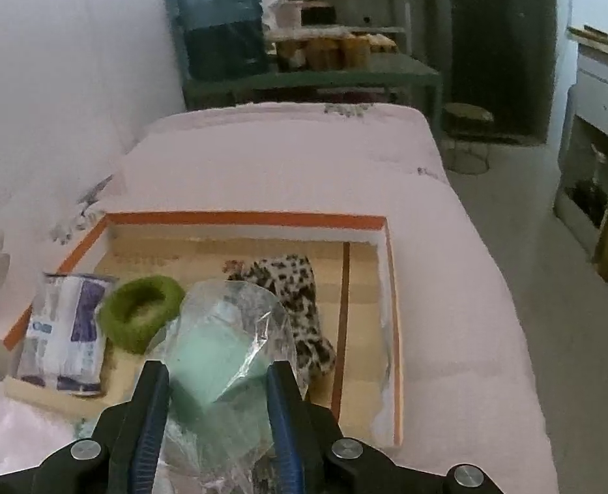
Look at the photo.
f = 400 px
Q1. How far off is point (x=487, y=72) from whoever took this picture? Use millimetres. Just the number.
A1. 1953

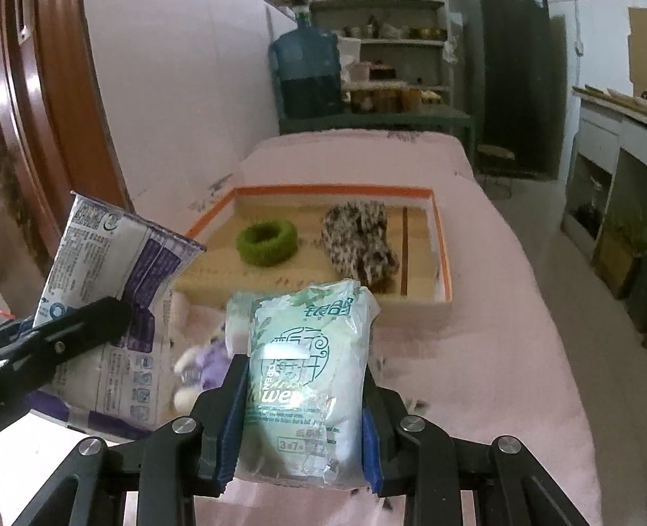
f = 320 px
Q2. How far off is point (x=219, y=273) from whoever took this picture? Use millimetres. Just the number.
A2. 346

